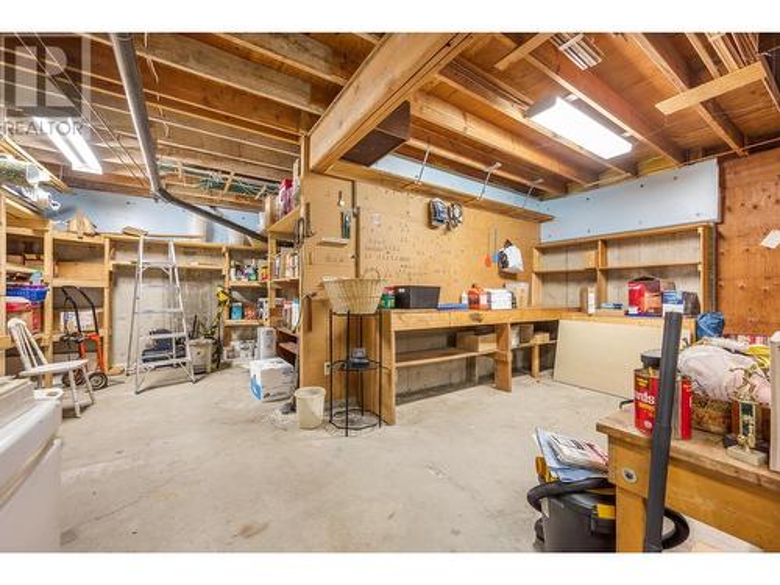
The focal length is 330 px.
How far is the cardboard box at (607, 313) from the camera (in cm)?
372.5
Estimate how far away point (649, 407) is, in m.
0.842
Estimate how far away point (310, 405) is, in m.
2.518
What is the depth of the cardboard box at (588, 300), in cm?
396.4
